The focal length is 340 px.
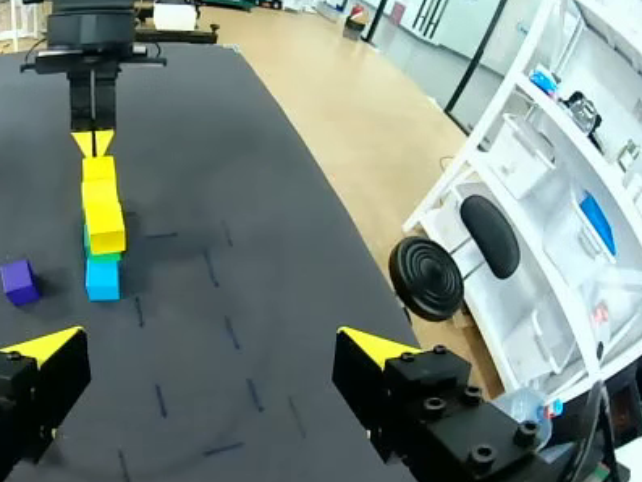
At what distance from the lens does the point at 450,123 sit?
3.139 m

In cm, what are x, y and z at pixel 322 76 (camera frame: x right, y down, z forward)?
(7.2, -133.5, 260.2)

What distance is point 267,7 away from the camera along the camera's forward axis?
3.554m

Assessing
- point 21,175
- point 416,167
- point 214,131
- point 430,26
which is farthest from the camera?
point 430,26

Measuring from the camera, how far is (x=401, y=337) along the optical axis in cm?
40.0

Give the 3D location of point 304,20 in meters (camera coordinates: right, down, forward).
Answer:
(-0.037, -2.720, 3.641)

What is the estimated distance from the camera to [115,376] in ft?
0.793

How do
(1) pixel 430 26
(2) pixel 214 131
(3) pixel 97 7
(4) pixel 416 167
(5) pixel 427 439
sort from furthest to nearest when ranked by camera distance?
(1) pixel 430 26 > (4) pixel 416 167 > (2) pixel 214 131 > (3) pixel 97 7 > (5) pixel 427 439

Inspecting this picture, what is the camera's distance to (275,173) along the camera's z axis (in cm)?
48.1

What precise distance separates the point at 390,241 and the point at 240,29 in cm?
247.7

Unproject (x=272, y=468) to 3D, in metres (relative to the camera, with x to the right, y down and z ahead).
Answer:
(-0.028, 0.203, 0.256)

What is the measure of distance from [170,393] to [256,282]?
15.1 cm

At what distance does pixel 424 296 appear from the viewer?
3.484ft

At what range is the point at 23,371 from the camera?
0.171 ft

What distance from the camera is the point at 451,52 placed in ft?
10.510

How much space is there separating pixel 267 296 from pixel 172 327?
106 mm

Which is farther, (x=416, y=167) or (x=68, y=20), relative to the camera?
(x=416, y=167)

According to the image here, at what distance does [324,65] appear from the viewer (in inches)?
109.76

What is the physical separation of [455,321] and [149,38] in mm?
2560

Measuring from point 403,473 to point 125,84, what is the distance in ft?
2.288

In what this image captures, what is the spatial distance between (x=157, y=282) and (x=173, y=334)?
58 millimetres

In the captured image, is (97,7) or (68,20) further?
(97,7)

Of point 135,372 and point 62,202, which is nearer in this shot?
point 135,372
